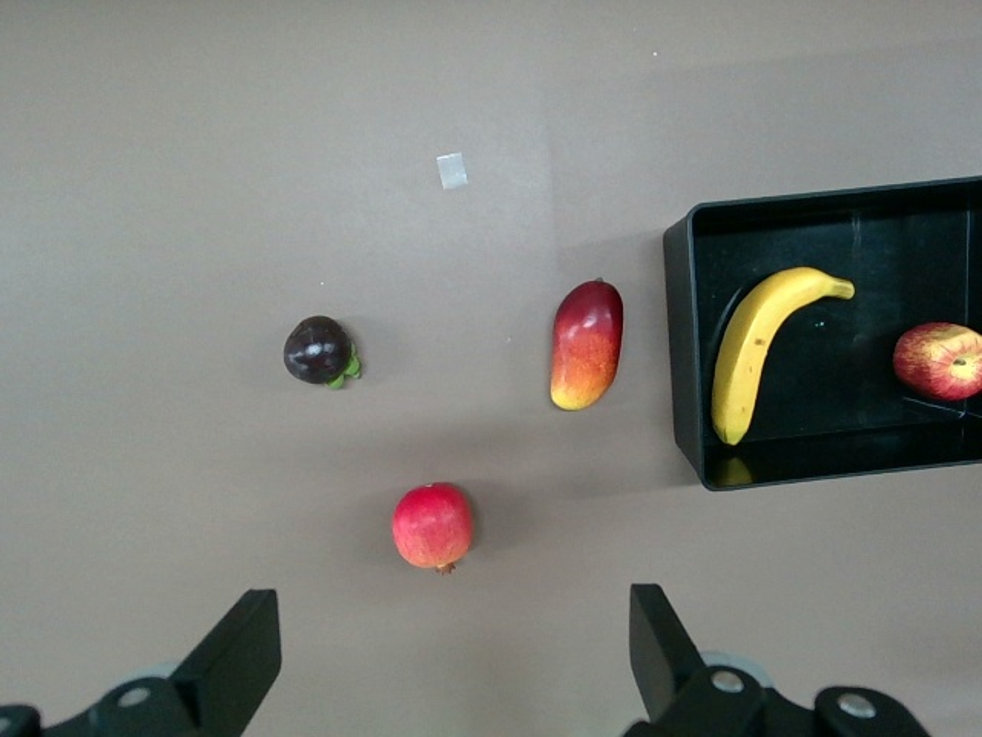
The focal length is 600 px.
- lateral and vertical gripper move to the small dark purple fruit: Left by 146 mm, then up by 51 mm.
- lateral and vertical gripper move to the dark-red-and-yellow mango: Right by 92 mm, then up by 71 mm.
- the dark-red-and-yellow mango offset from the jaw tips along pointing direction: 371 mm.
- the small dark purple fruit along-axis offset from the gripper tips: 364 mm.
